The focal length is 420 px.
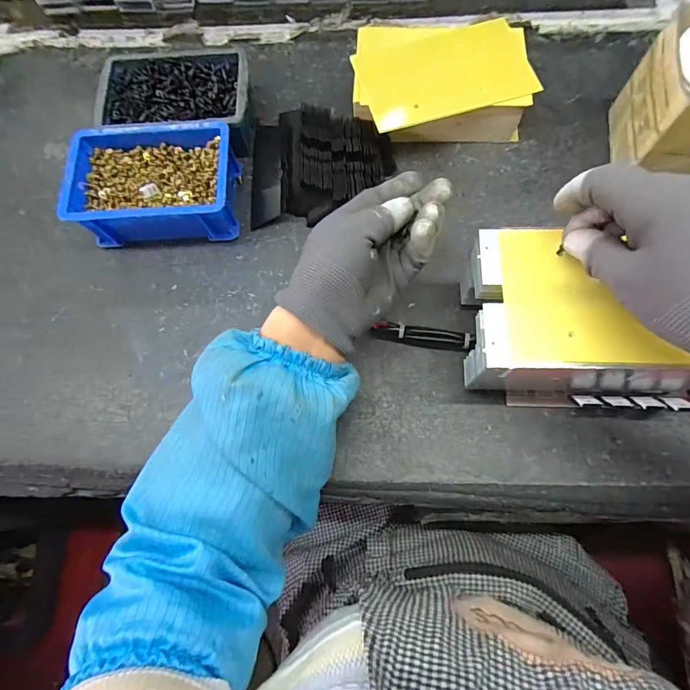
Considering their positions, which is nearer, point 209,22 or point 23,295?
point 23,295

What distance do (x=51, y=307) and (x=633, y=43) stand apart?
2.218 feet

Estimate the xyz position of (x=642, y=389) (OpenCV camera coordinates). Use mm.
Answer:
(241, 36, 332)

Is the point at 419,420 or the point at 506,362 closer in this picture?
the point at 506,362

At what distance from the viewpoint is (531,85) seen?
0.385m

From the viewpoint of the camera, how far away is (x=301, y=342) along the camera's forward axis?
0.280 meters

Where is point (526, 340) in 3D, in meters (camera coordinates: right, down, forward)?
(0.122, -0.003, 0.276)

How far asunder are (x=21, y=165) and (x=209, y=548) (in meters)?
0.441

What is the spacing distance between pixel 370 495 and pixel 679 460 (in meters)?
0.247

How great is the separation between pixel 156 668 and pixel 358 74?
1.559 feet

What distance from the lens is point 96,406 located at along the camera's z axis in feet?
1.193

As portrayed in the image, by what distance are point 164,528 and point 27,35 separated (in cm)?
63.0

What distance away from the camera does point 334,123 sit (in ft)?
1.344

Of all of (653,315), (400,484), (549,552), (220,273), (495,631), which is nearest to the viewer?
(653,315)

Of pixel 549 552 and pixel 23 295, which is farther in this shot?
pixel 549 552

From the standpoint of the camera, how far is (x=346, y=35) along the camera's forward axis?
0.491m

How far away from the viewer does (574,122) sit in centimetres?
43.2

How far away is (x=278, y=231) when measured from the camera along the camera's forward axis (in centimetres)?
41.4

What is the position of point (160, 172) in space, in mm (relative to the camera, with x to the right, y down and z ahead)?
(-176, -165, 402)

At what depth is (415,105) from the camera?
38.6cm

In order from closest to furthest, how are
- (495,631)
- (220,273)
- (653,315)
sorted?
(653,315), (495,631), (220,273)

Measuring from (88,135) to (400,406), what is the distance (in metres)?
0.385

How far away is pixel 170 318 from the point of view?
0.392 m
